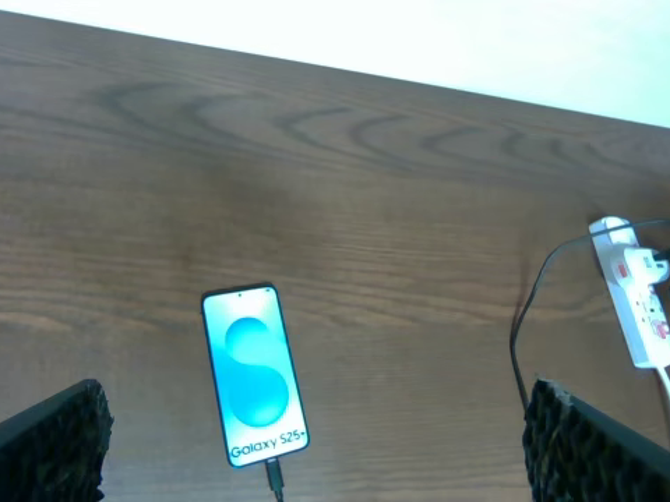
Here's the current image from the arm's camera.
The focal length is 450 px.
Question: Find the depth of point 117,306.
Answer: ~415 mm

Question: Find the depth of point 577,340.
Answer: ~576 mm

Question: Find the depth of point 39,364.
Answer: ~377 mm

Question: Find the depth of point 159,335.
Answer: ~418 mm

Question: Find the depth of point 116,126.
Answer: ~481 mm

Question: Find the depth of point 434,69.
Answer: ~639 mm

